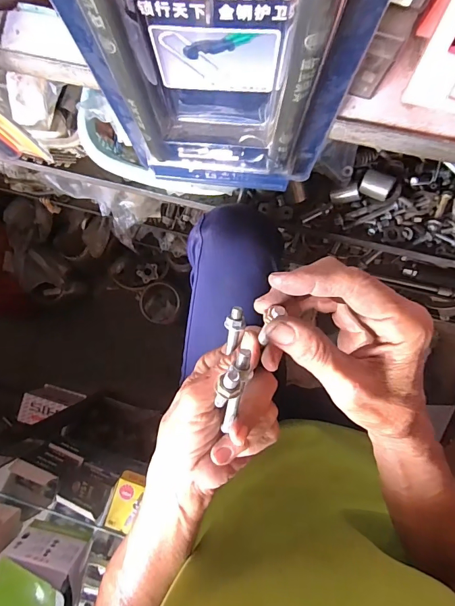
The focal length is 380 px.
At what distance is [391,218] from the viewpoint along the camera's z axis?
506mm

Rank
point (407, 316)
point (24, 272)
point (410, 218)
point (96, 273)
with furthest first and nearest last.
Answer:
1. point (96, 273)
2. point (24, 272)
3. point (410, 218)
4. point (407, 316)

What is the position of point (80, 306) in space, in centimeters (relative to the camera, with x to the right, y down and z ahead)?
(-50.1, 1.1, 125.3)

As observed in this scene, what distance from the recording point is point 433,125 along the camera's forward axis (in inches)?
9.60

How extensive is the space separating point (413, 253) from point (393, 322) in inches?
13.39

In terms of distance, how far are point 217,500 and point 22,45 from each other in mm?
412

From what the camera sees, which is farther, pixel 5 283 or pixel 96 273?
pixel 96 273

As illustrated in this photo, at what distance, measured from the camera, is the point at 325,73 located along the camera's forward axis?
0.197m

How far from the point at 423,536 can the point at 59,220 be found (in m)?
1.009

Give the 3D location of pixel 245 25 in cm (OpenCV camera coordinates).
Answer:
(0.7, -12.3, 17.2)

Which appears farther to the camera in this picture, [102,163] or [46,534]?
[46,534]

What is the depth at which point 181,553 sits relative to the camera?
292mm

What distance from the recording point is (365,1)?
156 mm

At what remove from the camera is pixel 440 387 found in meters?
1.146

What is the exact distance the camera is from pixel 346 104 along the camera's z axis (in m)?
0.245

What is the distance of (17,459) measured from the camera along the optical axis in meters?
0.729

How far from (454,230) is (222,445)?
1.441 ft

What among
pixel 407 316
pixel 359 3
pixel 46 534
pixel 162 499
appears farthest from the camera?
pixel 46 534

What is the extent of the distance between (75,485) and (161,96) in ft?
2.684

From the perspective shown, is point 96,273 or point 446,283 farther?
point 96,273

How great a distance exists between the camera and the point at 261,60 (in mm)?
192

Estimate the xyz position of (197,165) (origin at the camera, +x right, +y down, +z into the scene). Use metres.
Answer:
(-0.024, -0.107, 0.296)

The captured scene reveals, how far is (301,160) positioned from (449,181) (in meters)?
0.310
